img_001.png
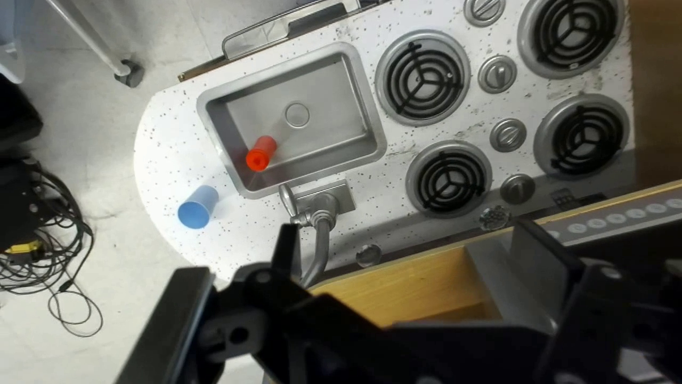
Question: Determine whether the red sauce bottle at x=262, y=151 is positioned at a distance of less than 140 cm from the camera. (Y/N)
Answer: Y

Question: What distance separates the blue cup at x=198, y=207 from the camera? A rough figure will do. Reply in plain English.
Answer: About 56 cm from the camera.

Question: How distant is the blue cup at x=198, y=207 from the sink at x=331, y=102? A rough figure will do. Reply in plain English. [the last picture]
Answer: approx 26 cm

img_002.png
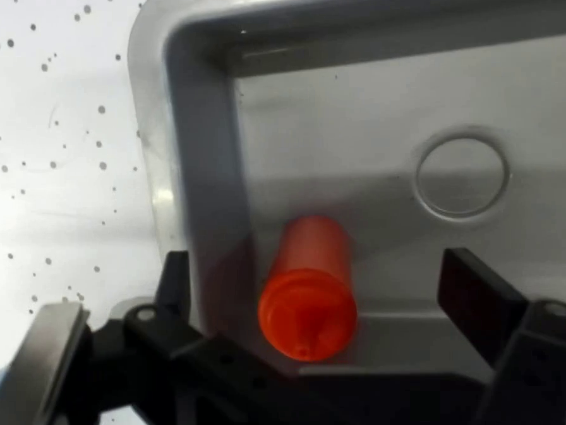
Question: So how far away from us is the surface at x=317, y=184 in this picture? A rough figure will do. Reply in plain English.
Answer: Looks like 23 cm.

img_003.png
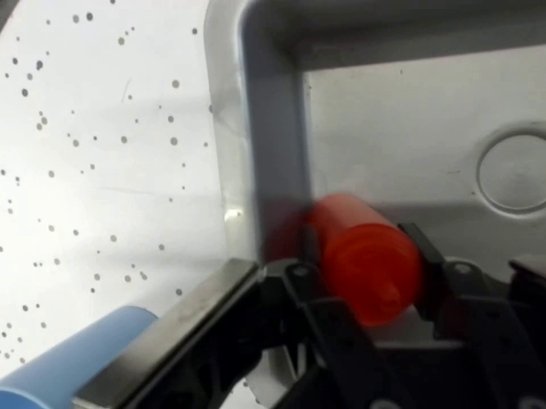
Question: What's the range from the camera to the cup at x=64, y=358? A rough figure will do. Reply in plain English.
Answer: It's about 14 cm away.

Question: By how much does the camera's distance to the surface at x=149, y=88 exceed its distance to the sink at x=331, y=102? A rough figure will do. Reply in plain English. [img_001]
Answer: The gap is 47 cm.

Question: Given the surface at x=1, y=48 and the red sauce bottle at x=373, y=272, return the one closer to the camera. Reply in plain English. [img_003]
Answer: The closer one is the red sauce bottle at x=373, y=272.

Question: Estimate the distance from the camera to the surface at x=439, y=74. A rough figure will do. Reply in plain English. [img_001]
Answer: 53 cm, roughly.

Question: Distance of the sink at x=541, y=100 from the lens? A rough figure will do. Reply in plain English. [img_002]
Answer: The depth is 21 cm.

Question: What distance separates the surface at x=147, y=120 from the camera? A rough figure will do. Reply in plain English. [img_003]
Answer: 17 cm from the camera.

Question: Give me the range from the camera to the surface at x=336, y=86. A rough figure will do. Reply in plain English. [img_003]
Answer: Somewhere near 21 cm.

